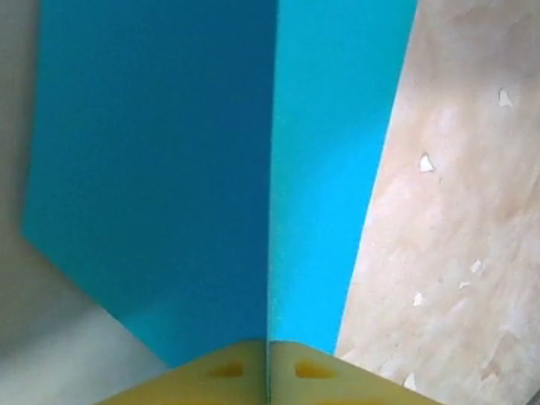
Next target the paper located at (170,65): what gripper-frame move gets the fingertips there? Tell me briefly. -> Go 0.5 in left, 2.0 in up and 0.0 in back.
